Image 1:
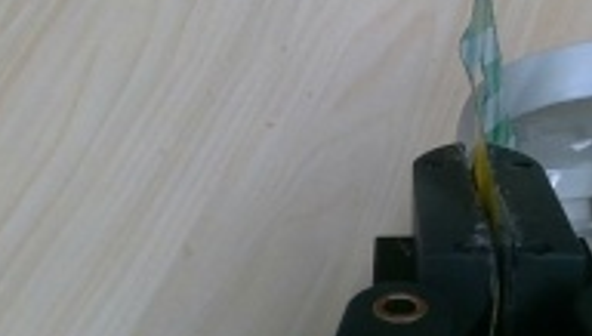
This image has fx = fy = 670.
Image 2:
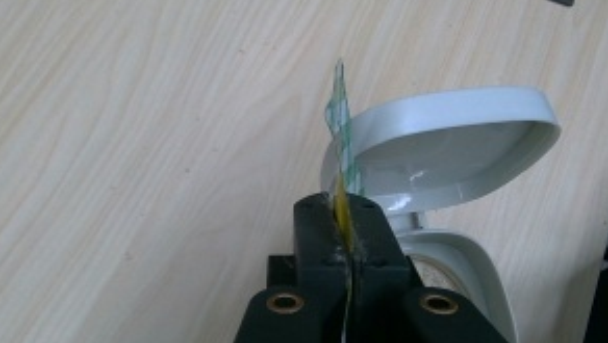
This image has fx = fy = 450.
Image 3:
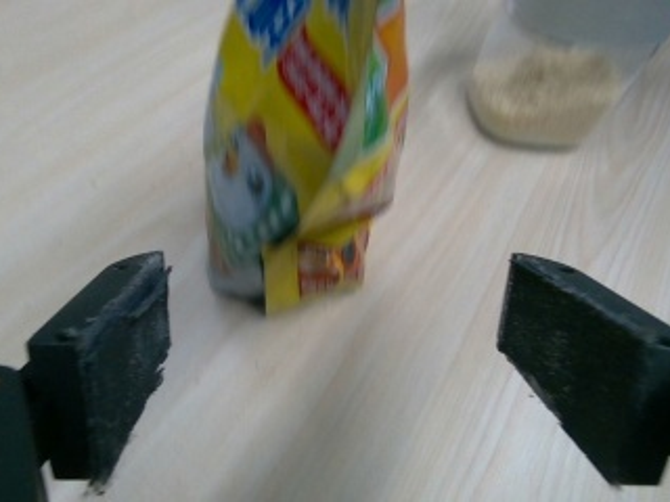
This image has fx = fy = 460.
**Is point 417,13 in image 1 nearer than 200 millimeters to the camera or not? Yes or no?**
no

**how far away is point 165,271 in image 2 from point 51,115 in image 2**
approximately 138 millimeters

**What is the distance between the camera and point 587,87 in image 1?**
approximately 121 millimeters

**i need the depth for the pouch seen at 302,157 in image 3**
approximately 124 millimeters

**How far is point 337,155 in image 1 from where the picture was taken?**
approximately 309 millimeters

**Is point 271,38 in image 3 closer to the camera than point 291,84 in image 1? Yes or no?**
yes

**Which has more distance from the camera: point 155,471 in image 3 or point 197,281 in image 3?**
point 197,281 in image 3

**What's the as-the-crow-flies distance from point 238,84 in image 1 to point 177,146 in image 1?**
approximately 40 millimeters

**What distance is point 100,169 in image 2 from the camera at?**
approximately 299 millimeters

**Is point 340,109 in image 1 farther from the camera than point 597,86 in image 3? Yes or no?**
yes

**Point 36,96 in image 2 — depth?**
approximately 314 millimeters

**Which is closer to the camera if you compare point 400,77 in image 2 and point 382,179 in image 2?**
point 382,179 in image 2

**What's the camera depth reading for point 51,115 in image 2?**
approximately 310 millimeters

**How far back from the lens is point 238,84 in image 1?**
approximately 325 millimeters

